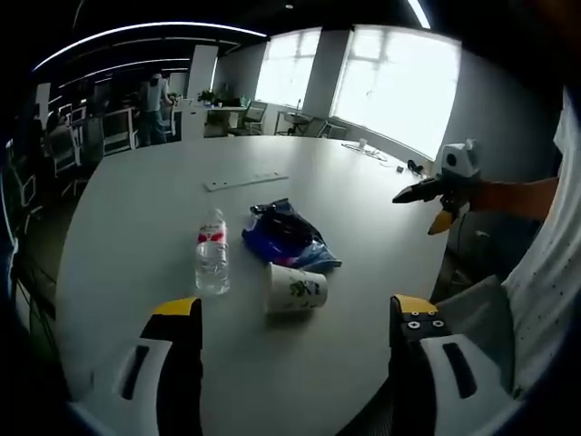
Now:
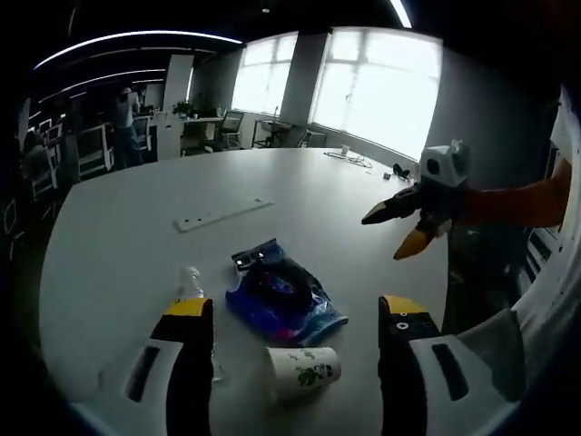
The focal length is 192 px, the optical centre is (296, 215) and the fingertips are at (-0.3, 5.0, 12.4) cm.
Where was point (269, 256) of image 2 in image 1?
[280, 210]
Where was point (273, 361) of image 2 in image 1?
[272, 271]
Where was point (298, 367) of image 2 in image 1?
[291, 277]
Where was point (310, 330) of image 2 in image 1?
[307, 262]
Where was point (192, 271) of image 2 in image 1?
[217, 211]
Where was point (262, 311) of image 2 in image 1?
[270, 245]
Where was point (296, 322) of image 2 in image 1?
[296, 252]
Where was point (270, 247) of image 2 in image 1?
[282, 204]
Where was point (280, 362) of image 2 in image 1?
[277, 272]
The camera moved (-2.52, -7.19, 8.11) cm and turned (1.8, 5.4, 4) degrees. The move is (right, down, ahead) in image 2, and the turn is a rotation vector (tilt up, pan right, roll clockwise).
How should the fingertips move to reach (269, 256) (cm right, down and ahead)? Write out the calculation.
Match in image 1: (280, 210)
Lens distortion: small
With the camera's turn undone = (280, 210) rotated by (-1.8, -5.4, -4) degrees = (261, 218)
Shift in y = 218 − 256 = -38 px
Pixels from centre = 218 − 215 = 3 px
Depth = (focal length × move down − pixels from centre × move ahead) / shift = (192 × (-7.19) − 3 × 8.11) / (-38) = (-1380.48 − 24.33) / (-38) = -1404.81 / (-38) = 37.0 cm
Right of the camera ≈ -5.3 cm
Down from the camera ≈ 8.0 cm
Offset = (right, down, depth) − fingertips = (-5.3, 8.0, 37.0) − (-0.3, 5.0, 12.4) = (-5.0, 3.0, 24.6) cm
Would closing now pinch that exact spot? no
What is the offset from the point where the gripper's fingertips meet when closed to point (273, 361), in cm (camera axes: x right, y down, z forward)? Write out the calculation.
Match in image 1: (272, 271)
Lens distortion: too large to triangulate
Depth ≈ 15.5 cm
Right of the camera ≈ -2.3 cm
Down from the camera ≈ 15.2 cm
Offset = (right, down, depth) − fingertips = (-2.3, 15.2, 15.5) − (-0.3, 5.0, 12.4) = (-2.0, 10.2, 3.1) cm
Would closing now pinch that exact spot? no
